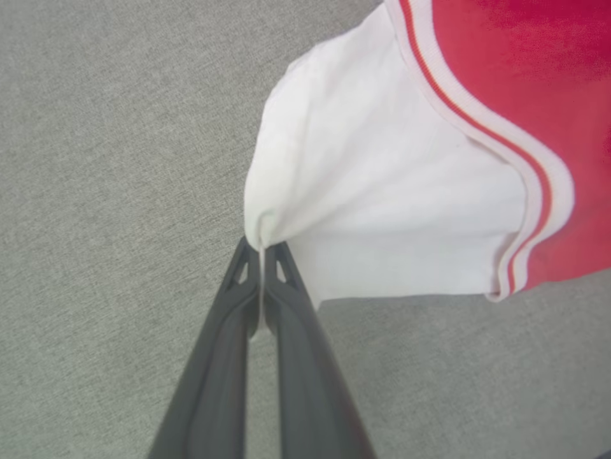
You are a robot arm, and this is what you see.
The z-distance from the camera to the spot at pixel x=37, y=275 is 6.3 inches.
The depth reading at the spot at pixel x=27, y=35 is 7.2 inches.
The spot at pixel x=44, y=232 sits 6.4 inches from the camera.
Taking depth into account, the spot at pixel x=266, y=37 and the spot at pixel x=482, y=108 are 4.6 inches apart.
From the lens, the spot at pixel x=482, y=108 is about 5.9 inches away.
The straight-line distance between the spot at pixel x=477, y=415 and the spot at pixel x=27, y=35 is 13.9 inches.
